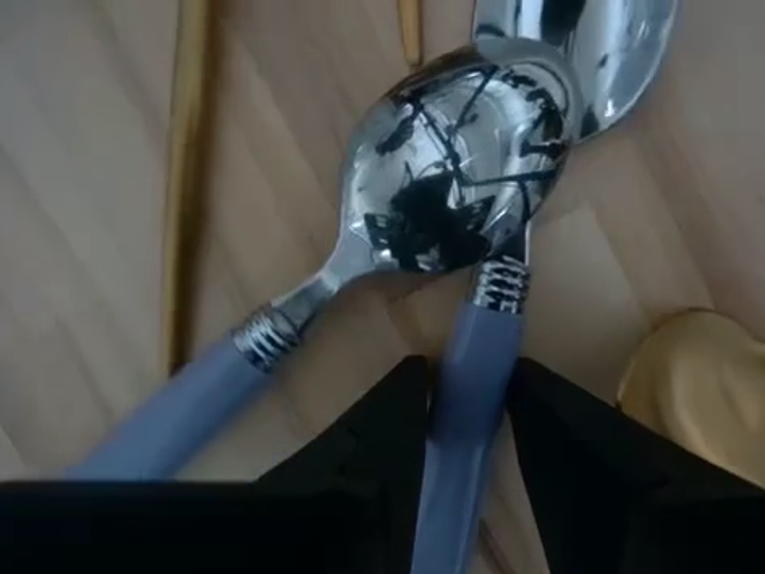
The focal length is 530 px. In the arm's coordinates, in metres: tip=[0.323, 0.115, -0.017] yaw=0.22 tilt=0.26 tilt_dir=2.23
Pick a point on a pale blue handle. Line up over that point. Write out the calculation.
Pale blue handle: pixel (464, 422)
Going straight down, the gripper lands at: (478, 387)
Offset right in the image ≈ -0.003 m
Offset up in the image ≈ -0.004 m
Image right, in the arm's axes = (cos(yaw), sin(yaw)) = (cos(0.22), sin(0.22)) = (0.976, 0.218)
Image up, in the arm's axes = (-sin(yaw), cos(yaw)) = (-0.218, 0.976)
Move = offset right * image right + offset up * image up = -0.003 * (0.976, 0.218) + (-0.004) * (-0.218, 0.976) = (-0.002, -0.005) m
Target = tip + move = (0.323, 0.115) + (-0.002, -0.005) = (0.321, 0.110) m
Distance to move = sqrt((-0.002)^2 + (-0.005)^2) = 0.005 m
Lined up already (within 0.02 m)? 0.005 < 0.02, so yes
